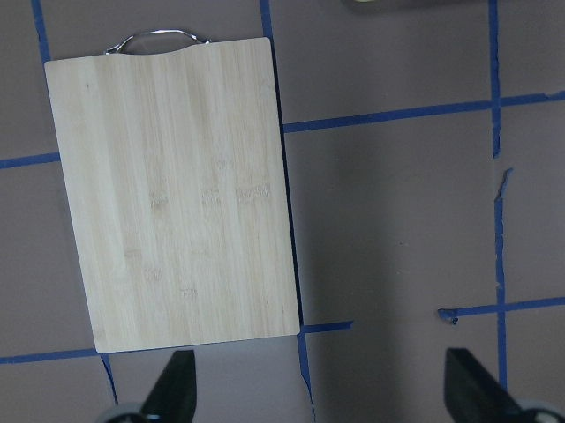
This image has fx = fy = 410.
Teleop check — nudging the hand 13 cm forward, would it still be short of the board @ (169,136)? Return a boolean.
True
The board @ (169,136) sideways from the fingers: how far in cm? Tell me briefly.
Around 14.0 cm left.
